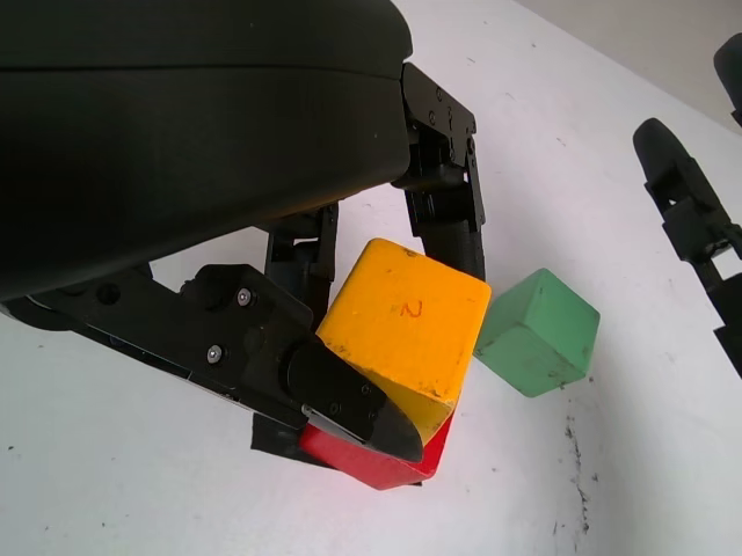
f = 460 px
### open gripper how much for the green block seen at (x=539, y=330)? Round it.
7cm

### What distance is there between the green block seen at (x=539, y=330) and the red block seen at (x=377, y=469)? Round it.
11cm

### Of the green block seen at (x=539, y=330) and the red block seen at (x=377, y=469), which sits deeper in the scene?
the green block

